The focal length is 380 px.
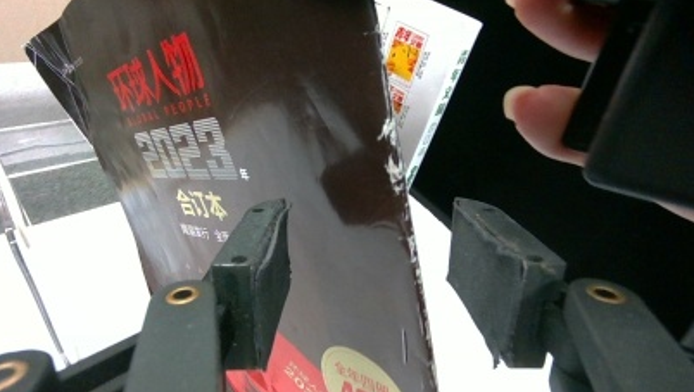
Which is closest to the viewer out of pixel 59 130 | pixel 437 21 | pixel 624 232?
pixel 437 21

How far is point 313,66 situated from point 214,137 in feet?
0.20

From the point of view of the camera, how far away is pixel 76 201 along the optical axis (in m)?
1.25

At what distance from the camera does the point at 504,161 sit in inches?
23.40

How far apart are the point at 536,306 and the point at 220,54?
0.403ft

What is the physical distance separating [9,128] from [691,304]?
6.611 ft

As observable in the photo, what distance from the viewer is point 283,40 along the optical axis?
0.368ft

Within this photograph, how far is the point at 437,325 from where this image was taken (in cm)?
37.3

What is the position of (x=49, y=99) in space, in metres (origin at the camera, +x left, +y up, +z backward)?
(1.331, 0.432, -1.643)

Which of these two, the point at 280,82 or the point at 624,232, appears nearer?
the point at 280,82

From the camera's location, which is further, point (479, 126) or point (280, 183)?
point (479, 126)

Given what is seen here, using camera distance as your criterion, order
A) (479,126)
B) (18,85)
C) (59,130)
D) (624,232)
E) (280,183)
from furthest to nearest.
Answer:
(18,85)
(59,130)
(479,126)
(624,232)
(280,183)

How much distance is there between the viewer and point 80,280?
32.2 cm

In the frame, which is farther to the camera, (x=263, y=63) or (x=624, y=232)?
(x=624, y=232)

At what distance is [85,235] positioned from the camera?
0.36 m

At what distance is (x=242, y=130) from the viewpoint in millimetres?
139

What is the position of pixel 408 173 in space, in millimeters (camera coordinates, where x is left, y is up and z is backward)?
(-44, 16, -274)

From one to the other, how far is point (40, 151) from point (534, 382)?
1.73 metres

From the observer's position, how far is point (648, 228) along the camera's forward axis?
0.42 meters

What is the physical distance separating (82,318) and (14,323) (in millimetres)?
46

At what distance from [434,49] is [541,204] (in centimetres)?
41.9

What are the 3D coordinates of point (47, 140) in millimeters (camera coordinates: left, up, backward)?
(1176, 217, -1442)

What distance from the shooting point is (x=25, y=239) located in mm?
205
